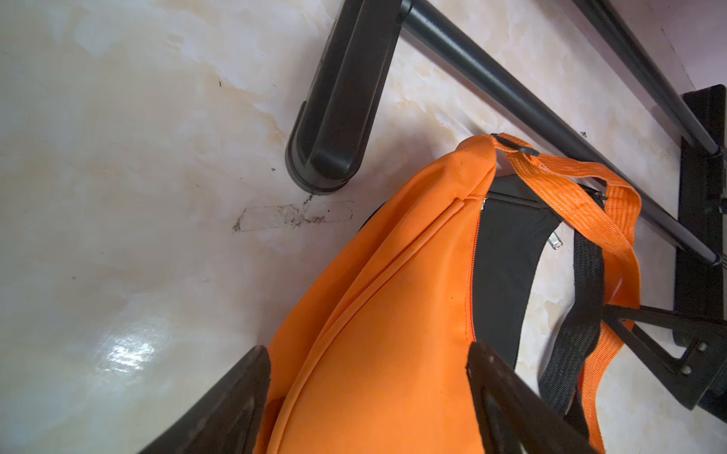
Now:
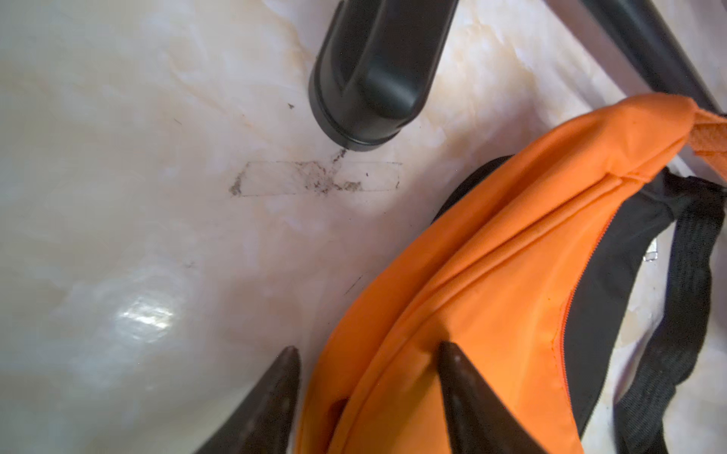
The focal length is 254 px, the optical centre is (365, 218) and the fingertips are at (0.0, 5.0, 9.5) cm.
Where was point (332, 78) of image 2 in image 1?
[298, 156]
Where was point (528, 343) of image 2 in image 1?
[441, 337]
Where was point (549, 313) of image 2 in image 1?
[457, 309]
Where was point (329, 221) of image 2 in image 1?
[302, 245]
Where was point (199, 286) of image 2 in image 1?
[212, 294]
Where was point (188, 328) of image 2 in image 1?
[205, 323]
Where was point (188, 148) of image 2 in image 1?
[205, 203]
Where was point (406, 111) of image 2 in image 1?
[345, 173]
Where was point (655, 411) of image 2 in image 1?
[568, 382]
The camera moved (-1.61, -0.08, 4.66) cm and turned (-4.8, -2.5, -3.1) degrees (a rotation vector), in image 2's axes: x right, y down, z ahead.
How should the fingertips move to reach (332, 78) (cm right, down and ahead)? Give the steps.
Match in image 1: (298, 156)
Lens distortion: small
Corrected for the turn = (298, 156) rotated by (4.8, 2.5, 3.1) degrees = (312, 130)
Parallax in y = 130 - 78 = 52 px
Pixels from centre = 130 - 218 = -88 px
Depth = (focal length * move down - pixels from centre * move ahead) / parallax = (254 * (-0.08) - (-88) * 4.66) / 52 = (-20.32 - (-410.08)) / 52 = 389.76 / 52 = 7.5 cm
Right of the camera ≈ -1.0 cm
Down from the camera ≈ -3.8 cm
From the fingertips = (right, down, depth) - fingertips = (-1.0, -3.8, 7.5) - (0.0, 5.0, 9.5) = (-1.0, -8.8, -2.0) cm
Would closing now pinch that exact spot? no
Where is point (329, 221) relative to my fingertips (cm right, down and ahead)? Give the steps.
Match in image 1: (302, 245)
Lens distortion: small
Corrected for the turn = (302, 245) rotated by (4.8, 2.5, 3.1) degrees = (313, 220)
Parallax in x = 313 - 329 = -16 px
Pixels from centre = 313 - 365 = -52 px
Depth = (focal length * move right - pixels from centre * move ahead) / parallax = (254 * (-1.61) - (-52) * 4.66) / (-16) = (-408.94 - (-242.32)) / (-16) = -166.62 / (-16) = 10.4 cm
Right of the camera = (x - centre x) * depth / focal length = (329 - 365) * 10.4 / 254 = -1.5 cm
Down from the camera = (y - centre y) * depth / focal length = (221 - 218) * 10.4 / 254 = 0.1 cm
From the fingertips = (right, down, depth) - fingertips = (-1.5, 0.1, 10.4) - (0.0, 5.0, 9.5) = (-1.5, -4.9, 0.9) cm
Would closing now pinch that exact spot? no
